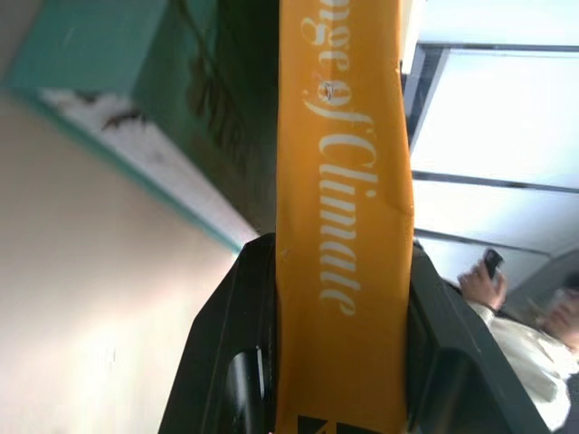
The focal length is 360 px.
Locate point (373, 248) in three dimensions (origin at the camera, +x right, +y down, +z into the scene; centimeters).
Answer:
(1.5, 0.5, 6.3)

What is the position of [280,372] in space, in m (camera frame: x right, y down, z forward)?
(-0.002, 0.028, 0.066)

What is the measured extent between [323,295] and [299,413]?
23mm

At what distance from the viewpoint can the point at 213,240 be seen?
0.178 metres

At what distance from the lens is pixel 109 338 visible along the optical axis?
11.7 cm

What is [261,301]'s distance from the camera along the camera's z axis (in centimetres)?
6.3

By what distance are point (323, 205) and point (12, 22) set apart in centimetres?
7.0

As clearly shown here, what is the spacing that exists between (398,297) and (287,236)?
2.2cm

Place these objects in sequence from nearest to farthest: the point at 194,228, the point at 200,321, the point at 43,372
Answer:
the point at 200,321 < the point at 43,372 < the point at 194,228

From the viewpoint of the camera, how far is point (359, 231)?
63 mm

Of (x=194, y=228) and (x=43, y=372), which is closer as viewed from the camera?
(x=43, y=372)

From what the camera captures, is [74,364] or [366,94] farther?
[74,364]

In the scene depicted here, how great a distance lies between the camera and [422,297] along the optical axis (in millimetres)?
61

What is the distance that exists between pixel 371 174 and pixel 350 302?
0.076ft

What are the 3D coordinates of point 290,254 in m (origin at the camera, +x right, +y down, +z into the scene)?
(0.000, 0.006, 0.065)

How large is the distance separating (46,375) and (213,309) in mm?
66

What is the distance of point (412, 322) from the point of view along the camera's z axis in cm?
6.2

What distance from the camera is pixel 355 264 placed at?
64 mm

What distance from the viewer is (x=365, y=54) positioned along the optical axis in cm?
6.6

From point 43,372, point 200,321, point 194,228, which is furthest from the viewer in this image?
point 194,228

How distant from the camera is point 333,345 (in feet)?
0.211

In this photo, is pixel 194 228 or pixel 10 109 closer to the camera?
pixel 10 109

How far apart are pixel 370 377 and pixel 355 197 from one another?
0.032 m
